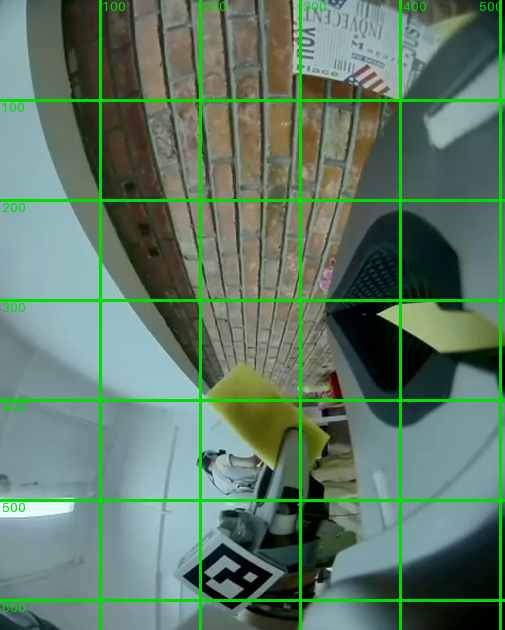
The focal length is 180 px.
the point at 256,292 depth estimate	59.8 cm
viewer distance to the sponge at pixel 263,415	19.6 cm
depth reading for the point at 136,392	146.0 cm
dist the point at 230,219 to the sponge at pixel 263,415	41.5 cm
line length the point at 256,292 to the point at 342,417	171.4 cm
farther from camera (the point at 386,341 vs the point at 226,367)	the point at 226,367
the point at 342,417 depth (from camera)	155.7 cm
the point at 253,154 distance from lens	28.6 cm
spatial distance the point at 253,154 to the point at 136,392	195.9 cm
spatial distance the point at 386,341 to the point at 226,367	115.7 cm
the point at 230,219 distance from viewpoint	40.2 cm
